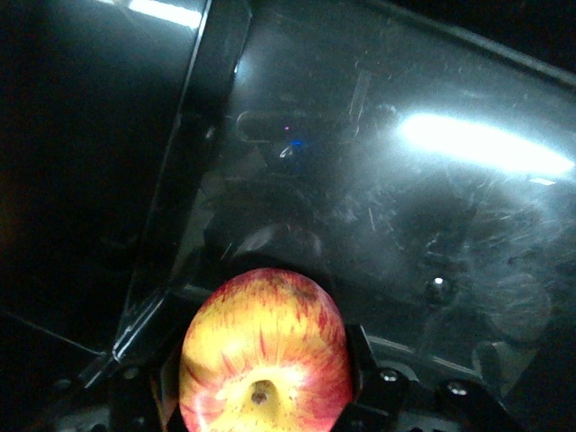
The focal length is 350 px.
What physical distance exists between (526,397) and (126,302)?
0.738ft

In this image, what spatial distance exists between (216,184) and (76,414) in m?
0.10

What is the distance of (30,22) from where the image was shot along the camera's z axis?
0.509 feet

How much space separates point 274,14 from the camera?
0.15 m

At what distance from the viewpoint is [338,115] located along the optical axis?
15.9 centimetres

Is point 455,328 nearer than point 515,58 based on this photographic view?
No

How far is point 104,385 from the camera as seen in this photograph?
0.11 metres

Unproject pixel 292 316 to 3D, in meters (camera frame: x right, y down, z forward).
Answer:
(0.000, 0.035, 0.127)

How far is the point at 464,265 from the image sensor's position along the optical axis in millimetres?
173

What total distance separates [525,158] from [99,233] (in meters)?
0.21

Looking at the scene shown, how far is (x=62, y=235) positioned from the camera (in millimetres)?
180

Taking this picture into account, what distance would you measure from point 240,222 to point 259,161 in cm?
3.2

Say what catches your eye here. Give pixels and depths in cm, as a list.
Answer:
- black box (405, 226): 17.0 cm

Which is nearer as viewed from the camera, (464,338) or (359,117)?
(359,117)

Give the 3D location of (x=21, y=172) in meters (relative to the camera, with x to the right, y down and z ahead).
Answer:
(-0.135, -0.024, 0.173)

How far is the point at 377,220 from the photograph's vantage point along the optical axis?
0.17 metres

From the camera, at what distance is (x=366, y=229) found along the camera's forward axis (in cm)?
17.1

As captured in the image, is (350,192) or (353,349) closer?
(353,349)
